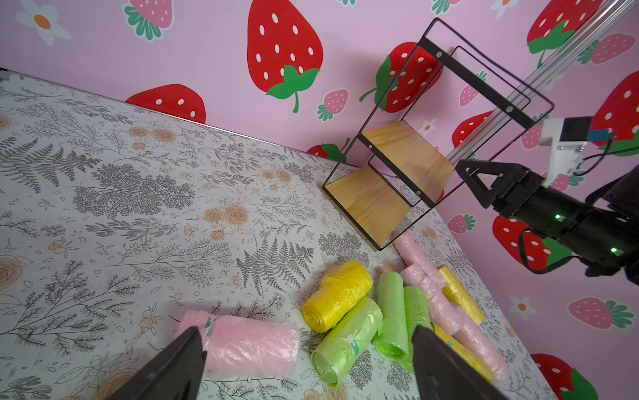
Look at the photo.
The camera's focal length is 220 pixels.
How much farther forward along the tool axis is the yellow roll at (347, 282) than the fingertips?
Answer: 228 mm
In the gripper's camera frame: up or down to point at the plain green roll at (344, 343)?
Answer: Down
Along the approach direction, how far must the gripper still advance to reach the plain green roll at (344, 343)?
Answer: 142 mm
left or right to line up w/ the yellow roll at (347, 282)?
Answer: Right
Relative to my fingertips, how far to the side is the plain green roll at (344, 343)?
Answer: Right: 48 mm
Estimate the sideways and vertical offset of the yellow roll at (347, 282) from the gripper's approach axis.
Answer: Right: 62 mm; down: 194 mm
